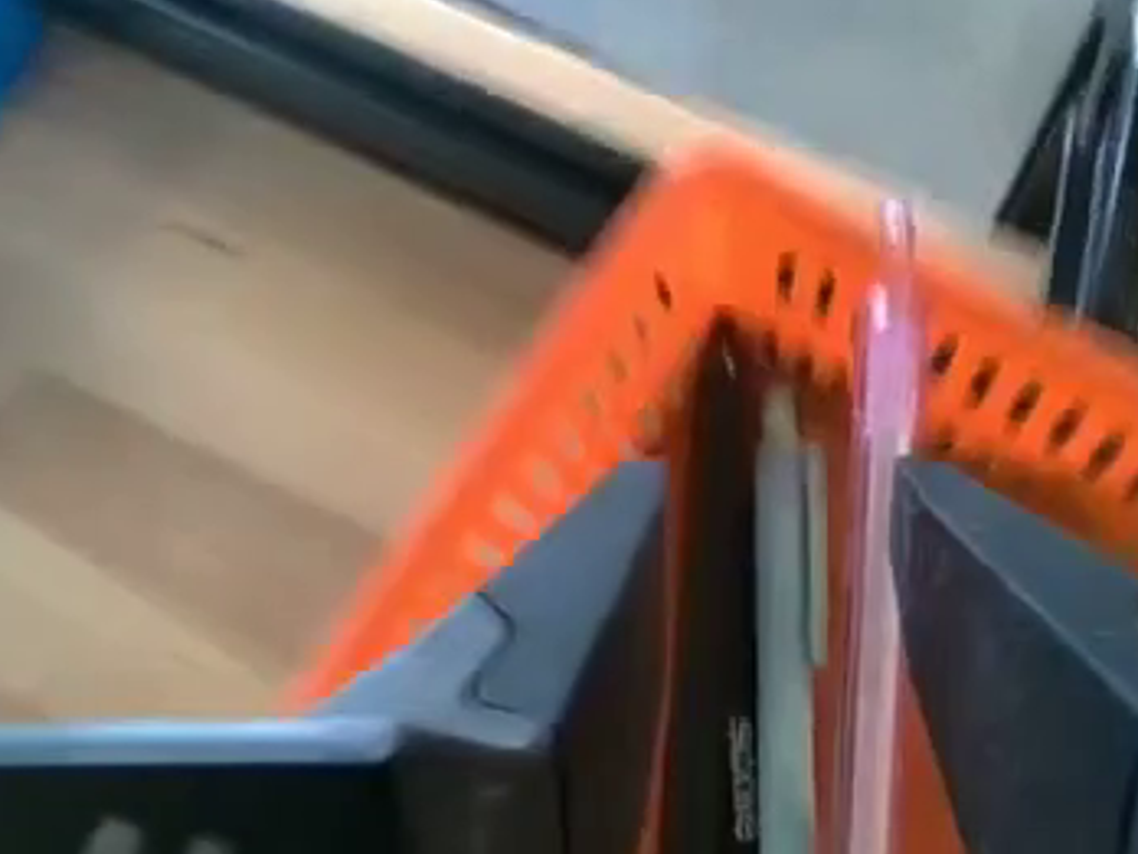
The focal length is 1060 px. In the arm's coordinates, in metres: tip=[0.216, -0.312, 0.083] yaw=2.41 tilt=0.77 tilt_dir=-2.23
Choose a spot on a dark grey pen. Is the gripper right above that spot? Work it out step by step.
Dark grey pen: at (773, 584)
Where the gripper would land: (782, 610)
Error right in the picture: about -0.001 m
Error up in the picture: about 0.004 m
Picture right, in the arm's axes = (cos(yaw), sin(yaw)) = (cos(2.41), sin(2.41)) = (-0.744, 0.668)
Picture up, in the arm's axes = (-sin(yaw), cos(yaw)) = (-0.668, -0.744)
Move = error right * picture right + error up * picture up = -0.001 * (-0.744, 0.668) + 0.004 * (-0.668, -0.744) = (-0.002, -0.004) m
New position = tip + move = (0.216, -0.312) + (-0.002, -0.004) = (0.214, -0.316) m
Length of the move = sqrt((-0.002)^2 + (-0.004)^2) = 0.004 m
Lined up (within 0.02 m)? 0.004 < 0.02, so yes
